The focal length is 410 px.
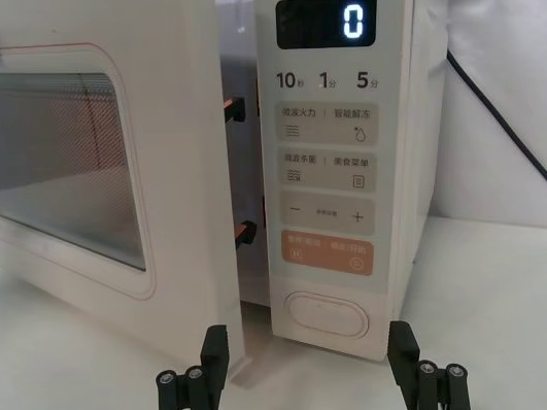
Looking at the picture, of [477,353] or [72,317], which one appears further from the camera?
[72,317]

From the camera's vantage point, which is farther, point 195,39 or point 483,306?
point 483,306

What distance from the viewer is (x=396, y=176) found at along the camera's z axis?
0.214m

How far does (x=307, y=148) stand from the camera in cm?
22.9

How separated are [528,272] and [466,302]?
0.291 feet

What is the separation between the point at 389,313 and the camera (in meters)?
0.248

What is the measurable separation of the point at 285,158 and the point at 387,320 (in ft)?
0.388

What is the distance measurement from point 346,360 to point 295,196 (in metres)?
0.129

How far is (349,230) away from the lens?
0.773 ft

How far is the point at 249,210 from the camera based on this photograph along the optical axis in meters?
0.268

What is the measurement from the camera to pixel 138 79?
18.9 cm

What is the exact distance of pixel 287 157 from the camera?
9.28 inches

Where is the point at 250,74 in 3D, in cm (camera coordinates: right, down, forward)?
(-1.3, -7.4, 23.0)

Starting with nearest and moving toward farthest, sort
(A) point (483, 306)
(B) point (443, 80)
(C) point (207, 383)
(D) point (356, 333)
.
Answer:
(C) point (207, 383)
(D) point (356, 333)
(A) point (483, 306)
(B) point (443, 80)

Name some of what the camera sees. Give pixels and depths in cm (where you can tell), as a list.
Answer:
- wide cream button [327,314]: 26.5 cm
- black cable [516,137]

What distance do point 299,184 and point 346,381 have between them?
137 mm

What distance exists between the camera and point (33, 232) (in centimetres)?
31.5

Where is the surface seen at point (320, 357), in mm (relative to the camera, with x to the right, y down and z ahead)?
(34, 110, 290)
